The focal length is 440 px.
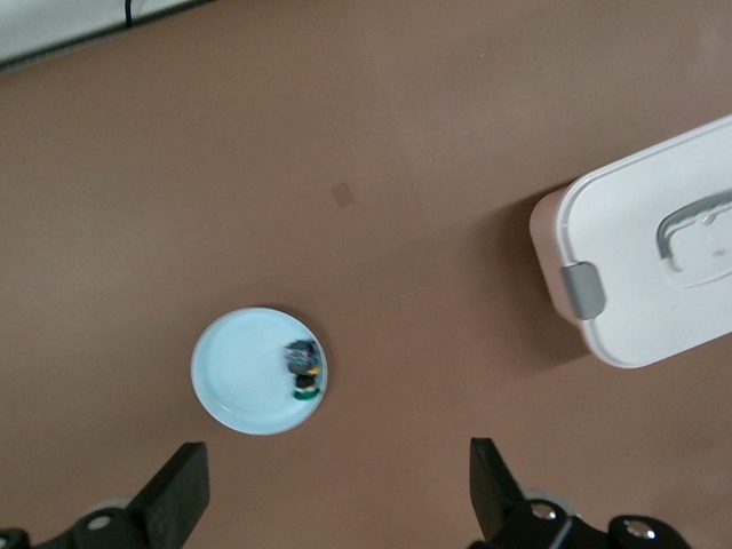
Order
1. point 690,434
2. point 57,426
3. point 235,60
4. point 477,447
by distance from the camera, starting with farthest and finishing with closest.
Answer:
point 690,434, point 57,426, point 235,60, point 477,447

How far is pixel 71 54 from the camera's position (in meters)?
0.55

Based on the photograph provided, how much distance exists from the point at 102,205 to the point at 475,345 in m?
0.55

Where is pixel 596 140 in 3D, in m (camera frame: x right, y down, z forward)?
(0.318, -0.195, 0.616)

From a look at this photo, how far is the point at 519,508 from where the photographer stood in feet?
0.35

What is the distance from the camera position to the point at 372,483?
676 mm

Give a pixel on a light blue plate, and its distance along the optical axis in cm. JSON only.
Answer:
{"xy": [239, 368], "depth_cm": 63.1}

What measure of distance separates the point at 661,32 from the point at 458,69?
286mm

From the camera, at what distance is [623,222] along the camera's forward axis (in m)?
0.48

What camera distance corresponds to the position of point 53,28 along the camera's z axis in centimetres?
54.0

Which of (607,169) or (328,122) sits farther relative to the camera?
(328,122)

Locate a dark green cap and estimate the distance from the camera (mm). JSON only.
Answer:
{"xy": [305, 395], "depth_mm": 616}

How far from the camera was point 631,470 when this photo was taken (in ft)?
2.31

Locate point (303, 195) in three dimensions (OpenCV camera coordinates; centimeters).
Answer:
(-8.9, -11.4, 60.0)

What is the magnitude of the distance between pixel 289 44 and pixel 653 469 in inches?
33.06

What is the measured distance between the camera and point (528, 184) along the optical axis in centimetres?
61.9

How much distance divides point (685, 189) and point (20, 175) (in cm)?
80.3

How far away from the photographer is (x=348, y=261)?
61.9cm

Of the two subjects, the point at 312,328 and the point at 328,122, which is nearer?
the point at 328,122
